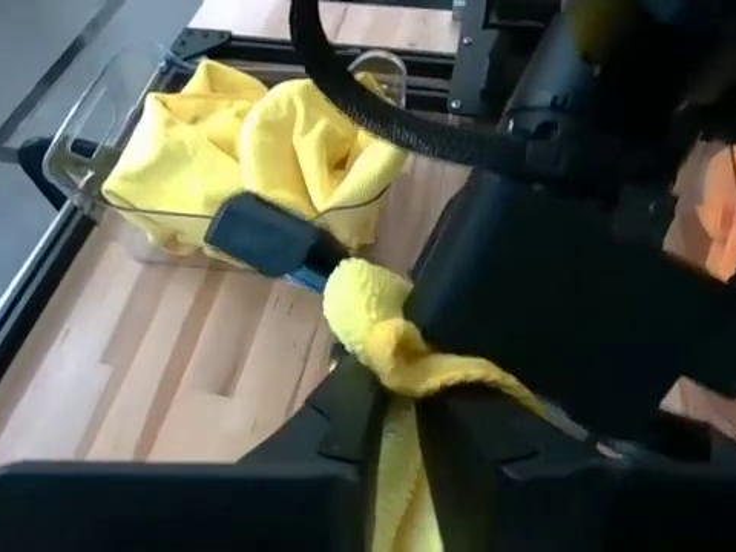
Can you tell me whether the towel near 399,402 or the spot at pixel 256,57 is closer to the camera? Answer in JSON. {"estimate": "towel near 399,402"}
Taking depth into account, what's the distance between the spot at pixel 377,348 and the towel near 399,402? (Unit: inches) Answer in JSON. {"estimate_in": 0.4}
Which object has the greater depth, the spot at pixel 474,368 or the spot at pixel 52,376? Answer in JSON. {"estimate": "spot at pixel 52,376"}
